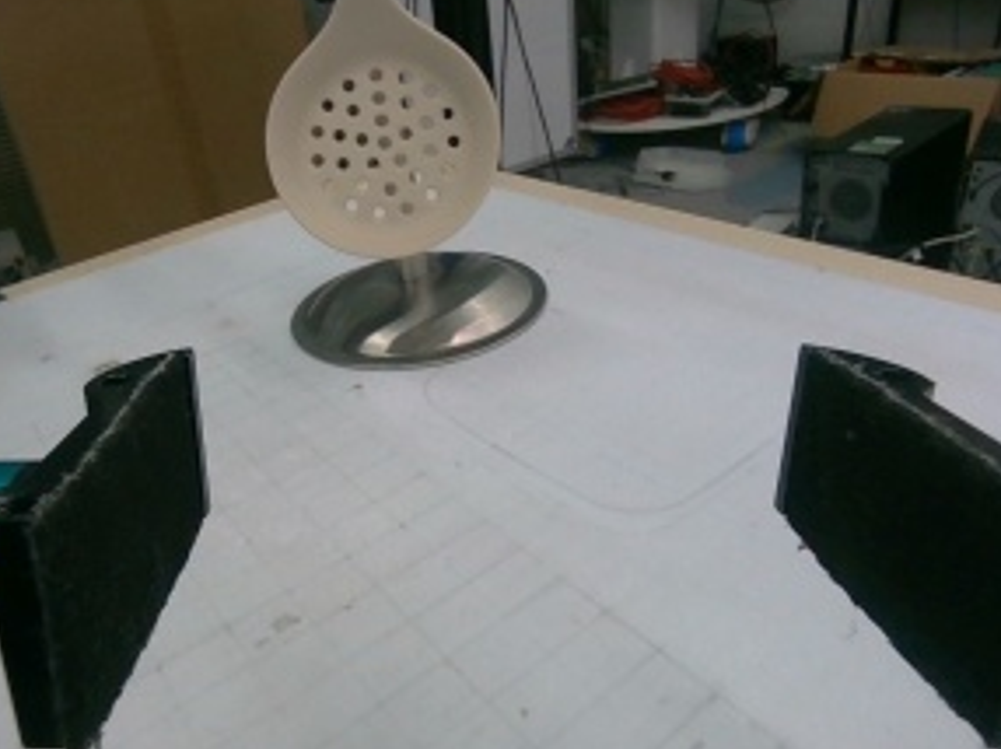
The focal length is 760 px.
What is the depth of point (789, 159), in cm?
260.8
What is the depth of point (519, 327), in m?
0.392
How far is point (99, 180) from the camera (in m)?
1.889
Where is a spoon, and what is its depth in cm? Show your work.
Position in the image: (383, 127)
Edge pixels: (333, 248), (433, 28)
Apparent size = sqrt((433 - 333)**2 + (248 - 28)**2) = 242 px
Real size ~ 10.4 cm
Depth = focal length * real size / apparent size = 760 * 10.4 / 242 = 32.7 cm
